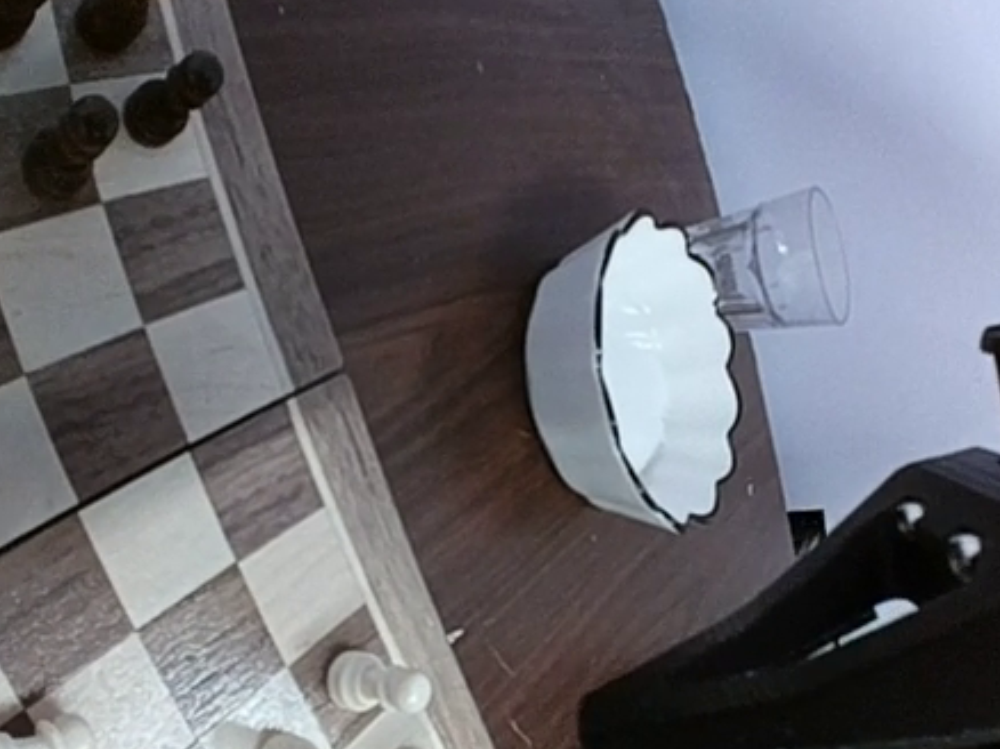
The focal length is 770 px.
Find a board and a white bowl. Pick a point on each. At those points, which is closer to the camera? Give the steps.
Board: at (28, 350), depth ≈ 12.7 cm
White bowl: at (635, 403), depth ≈ 37.9 cm
Depths: 12.7 < 37.9
Closer: board
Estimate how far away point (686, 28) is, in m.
0.526
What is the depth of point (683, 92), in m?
0.495
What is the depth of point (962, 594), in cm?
8.8
